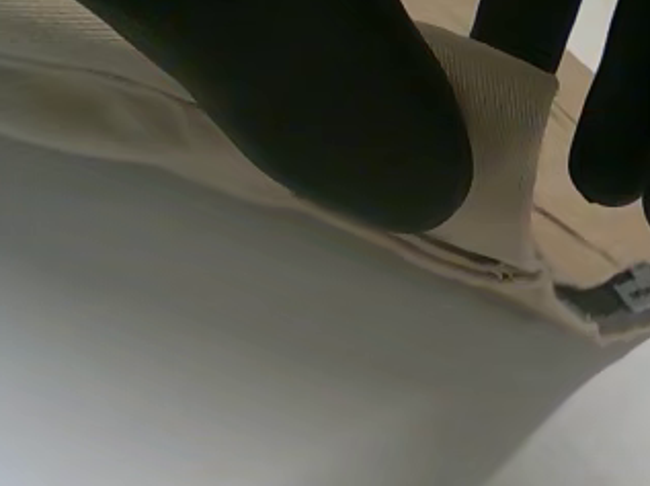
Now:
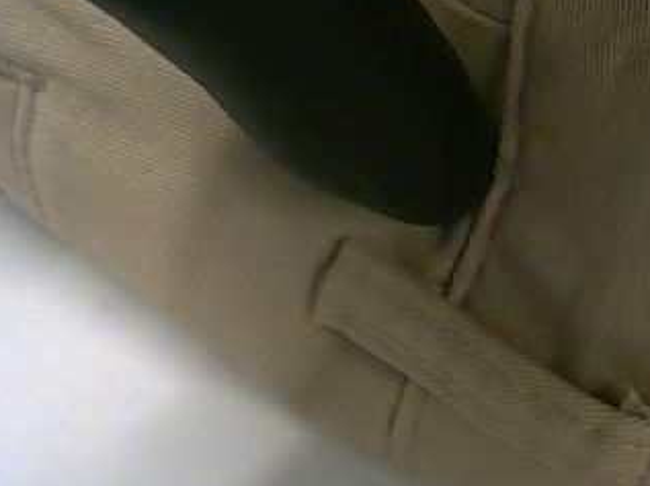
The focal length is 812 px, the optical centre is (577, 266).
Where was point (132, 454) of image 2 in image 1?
out of view
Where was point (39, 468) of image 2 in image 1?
out of view
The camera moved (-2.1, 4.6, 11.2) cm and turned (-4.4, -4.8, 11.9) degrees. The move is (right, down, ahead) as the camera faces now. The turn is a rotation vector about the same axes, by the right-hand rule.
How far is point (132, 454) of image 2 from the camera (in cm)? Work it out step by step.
In image 1: out of view, so can't triangulate
Estimated depth: about 12.1 cm
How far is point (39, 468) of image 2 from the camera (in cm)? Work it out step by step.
In image 1: out of view, so can't triangulate
Estimated depth: about 11.7 cm
